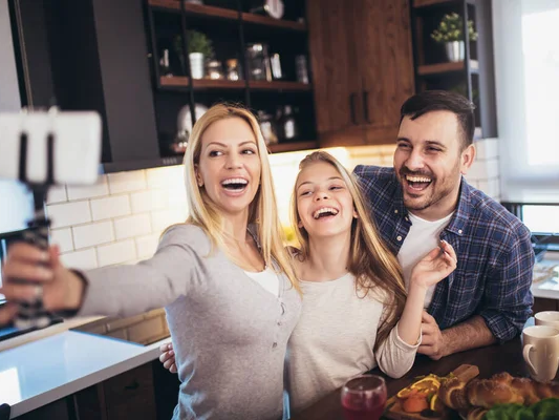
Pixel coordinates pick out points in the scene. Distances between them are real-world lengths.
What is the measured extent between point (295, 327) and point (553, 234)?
86.4 inches

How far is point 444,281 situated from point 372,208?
36 cm

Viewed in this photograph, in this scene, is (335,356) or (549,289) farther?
(549,289)

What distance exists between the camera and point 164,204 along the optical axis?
8.93ft

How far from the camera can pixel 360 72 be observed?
3.21m

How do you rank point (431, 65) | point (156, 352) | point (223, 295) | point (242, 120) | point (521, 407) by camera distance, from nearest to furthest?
1. point (521, 407)
2. point (223, 295)
3. point (242, 120)
4. point (156, 352)
5. point (431, 65)

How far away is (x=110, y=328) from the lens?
91.9 inches

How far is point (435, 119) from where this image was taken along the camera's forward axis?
173cm

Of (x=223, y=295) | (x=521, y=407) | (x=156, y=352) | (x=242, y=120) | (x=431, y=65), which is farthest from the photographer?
(x=431, y=65)

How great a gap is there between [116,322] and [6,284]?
1825 mm

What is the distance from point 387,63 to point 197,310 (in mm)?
2289

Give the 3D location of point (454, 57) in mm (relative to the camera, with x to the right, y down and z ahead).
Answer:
(928, -808, 2898)

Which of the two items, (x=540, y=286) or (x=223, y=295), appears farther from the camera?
(x=540, y=286)

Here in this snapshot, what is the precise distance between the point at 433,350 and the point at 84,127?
43.9 inches

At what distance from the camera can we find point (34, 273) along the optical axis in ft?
2.19

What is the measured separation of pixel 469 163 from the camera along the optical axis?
5.99 ft

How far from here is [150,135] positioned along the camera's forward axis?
234 centimetres

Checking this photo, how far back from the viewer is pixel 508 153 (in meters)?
3.24

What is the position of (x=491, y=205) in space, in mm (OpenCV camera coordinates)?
(672, -15, 1734)

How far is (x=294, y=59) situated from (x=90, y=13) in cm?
160

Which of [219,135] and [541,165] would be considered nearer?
[219,135]

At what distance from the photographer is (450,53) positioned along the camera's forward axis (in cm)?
291

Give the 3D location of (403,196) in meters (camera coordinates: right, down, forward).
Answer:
(0.41, -0.04, 1.80)
